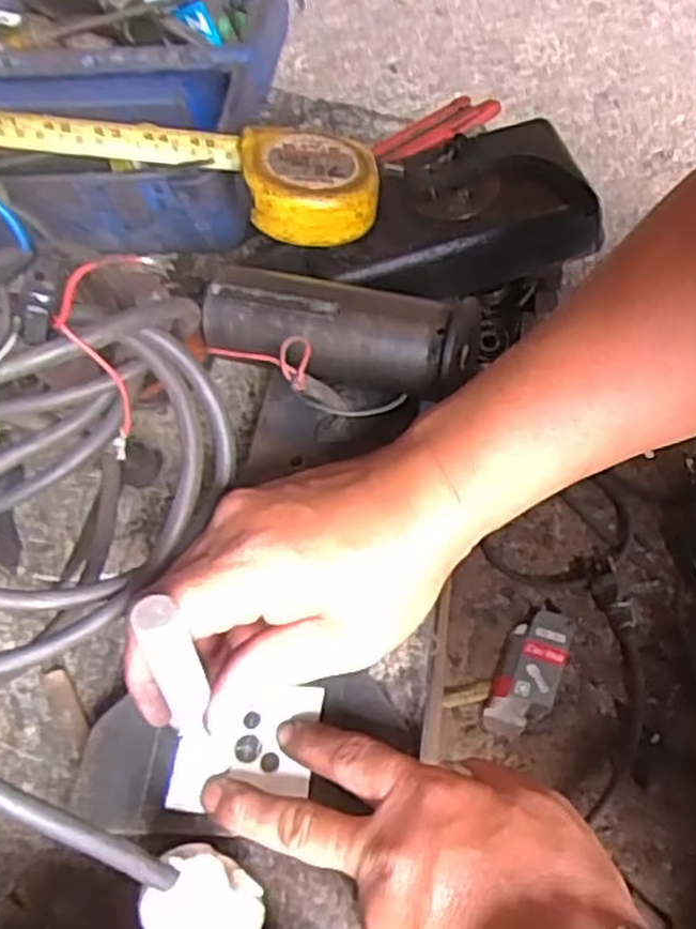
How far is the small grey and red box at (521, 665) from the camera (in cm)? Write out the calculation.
Opposite edges: (550, 609), (508, 738)
Physical size: about 11.5 cm
Size in pixels = sqrt((550 - 508)^2 + (738 - 609)^2) = 136 px
Focal length: about 820 px
Distance = focal length * physical size / size in pixels = 820 * 11.5 / 136 = 69.3 cm
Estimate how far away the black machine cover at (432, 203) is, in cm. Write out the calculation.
Opposite edges: (256, 264), (573, 160)
Physical size: about 20.4 cm
Size in pixels = sqrt((573 - 256)^2 + (264 - 160)^2) = 334 px
Distance = focal length * physical size / size in pixels = 820 * 20.4 / 334 = 50.1 cm
